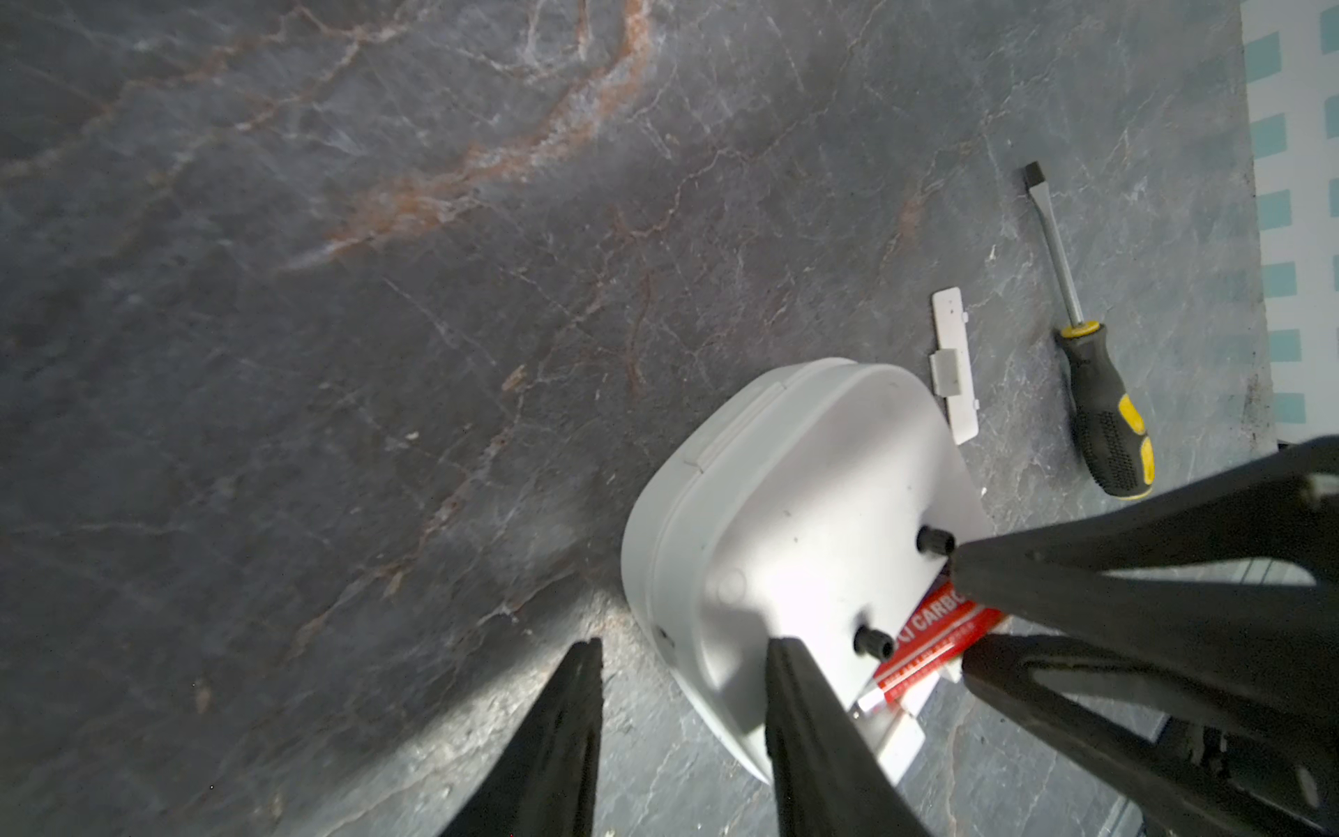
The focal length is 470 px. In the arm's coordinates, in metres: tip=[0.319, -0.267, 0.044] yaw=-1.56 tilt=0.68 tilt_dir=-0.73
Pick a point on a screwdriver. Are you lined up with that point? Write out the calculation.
Screwdriver: pixel (1109, 423)
Where the gripper would land if lowered straight down: (623, 619)
Gap right in the picture ≈ 0.237 m
Gap up in the picture ≈ 0.043 m
Picture right, in the arm's axes = (cos(yaw), sin(yaw)) = (cos(-1.56), sin(-1.56)) = (0.011, -1.000)
Picture up, in the arm's axes = (-sin(yaw), cos(yaw)) = (1.000, 0.011)
Move = gap right * picture right + gap up * picture up = 0.237 * (0.011, -1.000) + 0.043 * (1.000, 0.011) = (0.046, -0.237) m
Target = tip + move = (0.319, -0.267) + (0.046, -0.237) = (0.365, -0.504) m
Length of the move = sqrt(0.046^2 + (-0.237)^2) = 0.241 m
Lined up (within 0.02 m)? 0.241 >= 0.02, so no
